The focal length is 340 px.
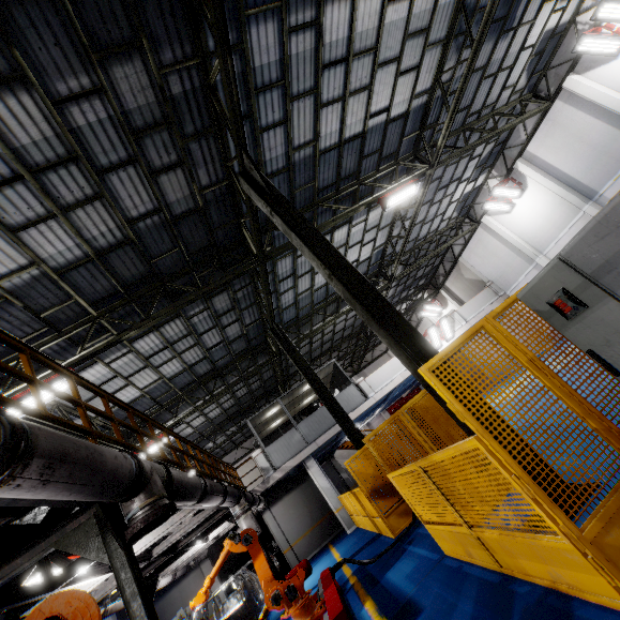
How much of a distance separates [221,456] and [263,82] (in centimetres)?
2809

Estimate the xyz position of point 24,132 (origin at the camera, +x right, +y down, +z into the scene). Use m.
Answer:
(-4.85, -3.02, 5.70)

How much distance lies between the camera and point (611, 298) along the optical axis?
279 centimetres

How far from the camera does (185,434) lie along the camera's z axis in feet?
66.6

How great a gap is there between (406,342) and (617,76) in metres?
15.8

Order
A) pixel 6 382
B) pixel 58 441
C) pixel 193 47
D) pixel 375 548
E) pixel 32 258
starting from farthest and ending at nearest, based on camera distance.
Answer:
pixel 375 548 > pixel 6 382 > pixel 32 258 > pixel 193 47 > pixel 58 441

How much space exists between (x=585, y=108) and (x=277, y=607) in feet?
66.2

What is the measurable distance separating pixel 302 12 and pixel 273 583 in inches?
464

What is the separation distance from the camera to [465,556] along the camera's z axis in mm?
5232

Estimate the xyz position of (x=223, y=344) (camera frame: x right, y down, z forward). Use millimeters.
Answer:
(-3836, 1495, 15194)

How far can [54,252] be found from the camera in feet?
24.7

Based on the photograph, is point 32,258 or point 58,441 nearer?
point 58,441

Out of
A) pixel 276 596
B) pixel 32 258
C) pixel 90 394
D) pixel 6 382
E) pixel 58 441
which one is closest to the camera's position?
pixel 58 441

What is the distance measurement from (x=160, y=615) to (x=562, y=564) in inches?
865

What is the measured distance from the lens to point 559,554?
303cm

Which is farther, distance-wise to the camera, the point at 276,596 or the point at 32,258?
the point at 32,258

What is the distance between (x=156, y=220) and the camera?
852 cm

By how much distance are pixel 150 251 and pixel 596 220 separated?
9208 mm

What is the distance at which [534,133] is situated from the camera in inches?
639

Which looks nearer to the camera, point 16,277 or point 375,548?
point 16,277

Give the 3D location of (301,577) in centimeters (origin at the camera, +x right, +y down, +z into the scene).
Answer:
(-17, 546, 716)

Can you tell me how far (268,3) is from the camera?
21.3 ft

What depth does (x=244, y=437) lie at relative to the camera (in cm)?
2894
